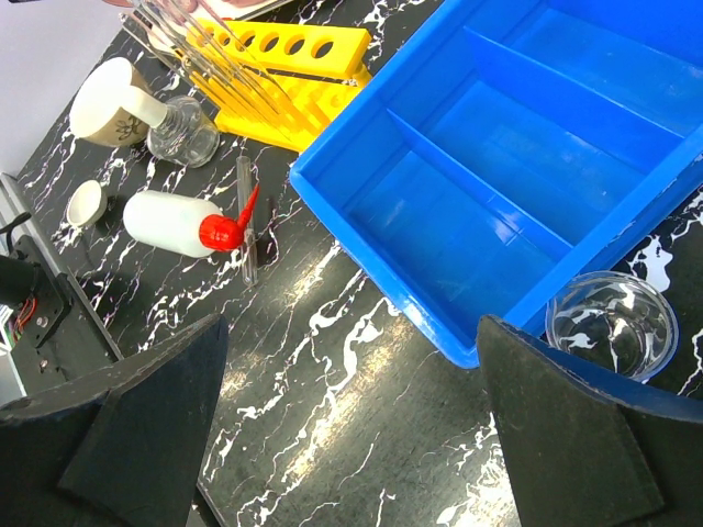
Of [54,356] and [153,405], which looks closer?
[153,405]

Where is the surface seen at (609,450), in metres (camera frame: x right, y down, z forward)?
(0.043, 0.031, 0.072)

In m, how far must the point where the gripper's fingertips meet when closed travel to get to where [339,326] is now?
0.215

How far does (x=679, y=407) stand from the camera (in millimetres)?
68

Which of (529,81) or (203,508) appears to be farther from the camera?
(203,508)

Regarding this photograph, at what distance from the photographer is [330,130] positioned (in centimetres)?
31.8

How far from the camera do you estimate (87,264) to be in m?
0.556

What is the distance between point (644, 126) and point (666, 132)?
0.014 m

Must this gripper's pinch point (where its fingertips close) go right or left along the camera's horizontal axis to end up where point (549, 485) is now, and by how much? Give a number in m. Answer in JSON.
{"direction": "right", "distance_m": 0.045}

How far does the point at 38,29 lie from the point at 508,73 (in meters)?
0.747

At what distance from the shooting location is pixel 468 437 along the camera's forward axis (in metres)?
0.291

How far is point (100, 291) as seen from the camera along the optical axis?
52.6 centimetres

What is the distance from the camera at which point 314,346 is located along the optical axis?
1.203 feet

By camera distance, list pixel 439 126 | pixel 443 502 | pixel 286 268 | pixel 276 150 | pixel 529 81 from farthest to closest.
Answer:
pixel 276 150
pixel 286 268
pixel 439 126
pixel 529 81
pixel 443 502

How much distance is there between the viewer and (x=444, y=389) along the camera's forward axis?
30.8 cm

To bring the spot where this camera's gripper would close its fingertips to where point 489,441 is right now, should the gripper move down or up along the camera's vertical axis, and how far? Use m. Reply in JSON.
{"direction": "down", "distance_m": 0.096}

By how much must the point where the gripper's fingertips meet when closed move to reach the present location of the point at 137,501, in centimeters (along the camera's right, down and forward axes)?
(-4.3, 2.9, -6.1)

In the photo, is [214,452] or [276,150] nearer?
[214,452]

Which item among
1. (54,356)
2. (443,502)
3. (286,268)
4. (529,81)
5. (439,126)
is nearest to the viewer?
(443,502)

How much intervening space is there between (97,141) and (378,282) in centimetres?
46.9

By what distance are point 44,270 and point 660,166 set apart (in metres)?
0.685

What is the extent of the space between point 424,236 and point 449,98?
0.122m

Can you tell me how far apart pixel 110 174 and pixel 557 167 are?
1.869 feet

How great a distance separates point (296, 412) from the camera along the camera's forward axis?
0.356 metres

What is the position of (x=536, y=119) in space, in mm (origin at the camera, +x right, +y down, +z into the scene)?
(141, -116, 333)

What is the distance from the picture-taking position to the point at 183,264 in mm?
473

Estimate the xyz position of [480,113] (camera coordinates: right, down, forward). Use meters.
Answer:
(0.104, -0.129, 0.356)
